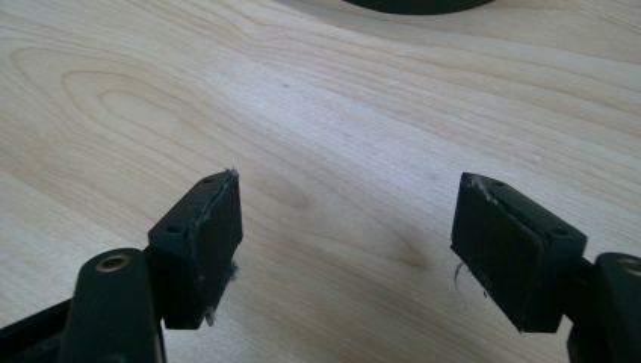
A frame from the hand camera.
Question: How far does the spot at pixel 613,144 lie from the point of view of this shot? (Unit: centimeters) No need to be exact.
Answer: 13 cm, roughly.

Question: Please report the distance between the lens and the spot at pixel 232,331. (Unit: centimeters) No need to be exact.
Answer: Roughly 11 cm.

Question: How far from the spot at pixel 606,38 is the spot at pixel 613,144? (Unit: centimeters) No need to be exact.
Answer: Approximately 5 cm.

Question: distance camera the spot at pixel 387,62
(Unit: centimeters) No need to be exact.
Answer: Approximately 14 cm.

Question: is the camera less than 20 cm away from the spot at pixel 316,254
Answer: Yes.

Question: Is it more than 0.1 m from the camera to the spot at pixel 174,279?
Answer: No.

